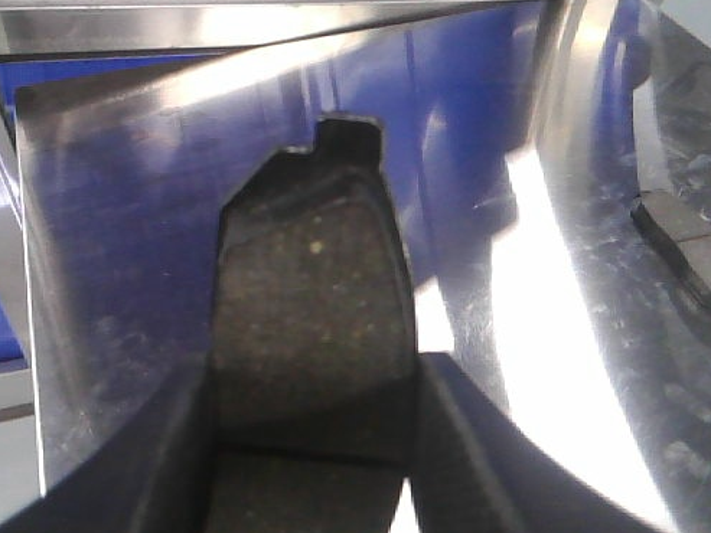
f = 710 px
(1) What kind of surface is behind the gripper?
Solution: A shiny, reflective metal surface.
(2) If you measured straight from point x=672, y=35 to the spot at x=118, y=196 with a ruler, what would you get in cm?
Solution: ~53 centimeters
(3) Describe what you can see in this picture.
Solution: A dark, blurry gripper fills the lower middle of the view, close to the camera. Behind it is a shiny metal surface with bright glare and bluish reflections. Part of a grey object shows at the right edge.
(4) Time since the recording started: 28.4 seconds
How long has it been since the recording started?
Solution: It has been 28.4 seconds since the recording started.
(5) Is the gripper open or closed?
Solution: It looks closed.
